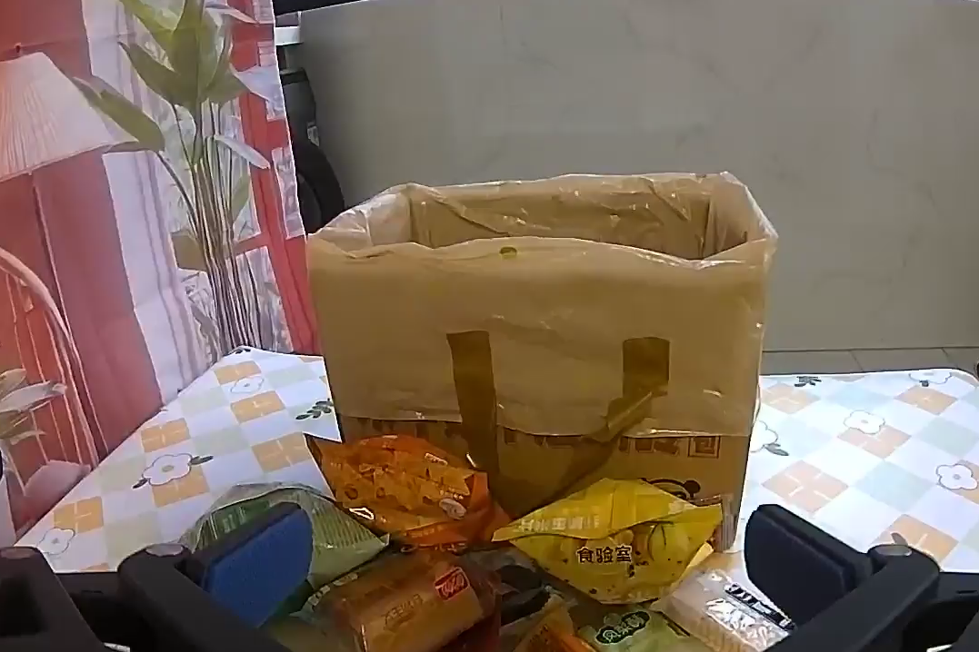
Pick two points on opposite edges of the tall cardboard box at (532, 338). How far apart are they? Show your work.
Actual span ≈ 29.1 cm
Endpoints: (317, 313), (759, 365)
Span in pixels = √((759 - 317)² + (365 - 313)²) = 445 px
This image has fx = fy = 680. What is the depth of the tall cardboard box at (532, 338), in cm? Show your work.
Depth = focal length · actual span / span in pixels = 680 · 29.1 / 445 = 44.5 cm
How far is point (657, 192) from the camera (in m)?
0.559
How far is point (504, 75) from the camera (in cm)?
152.8
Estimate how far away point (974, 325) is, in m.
1.633
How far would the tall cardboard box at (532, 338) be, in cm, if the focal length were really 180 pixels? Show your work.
Depth = focal length · actual span / span in pixels = 180 · 29.1 / 445 = 11.8 cm
